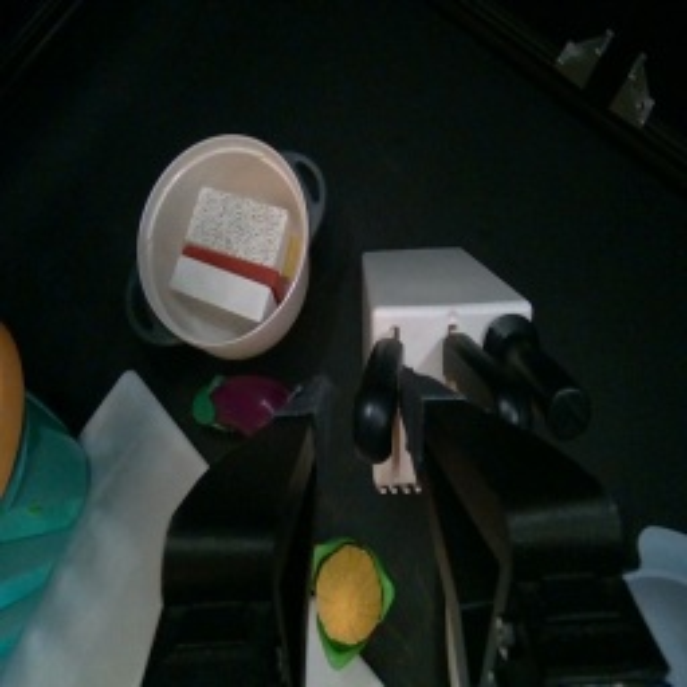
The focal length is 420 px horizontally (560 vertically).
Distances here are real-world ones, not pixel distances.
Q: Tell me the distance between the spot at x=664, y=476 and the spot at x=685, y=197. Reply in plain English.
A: Approximately 16.8 centimetres.
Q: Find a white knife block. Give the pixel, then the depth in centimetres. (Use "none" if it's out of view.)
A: x=444, y=291, 20.6 centimetres
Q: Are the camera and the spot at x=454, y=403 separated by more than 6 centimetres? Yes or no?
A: yes
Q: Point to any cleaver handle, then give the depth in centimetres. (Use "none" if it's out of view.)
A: x=377, y=414, 13.3 centimetres
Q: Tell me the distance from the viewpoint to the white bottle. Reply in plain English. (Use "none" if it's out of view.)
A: none
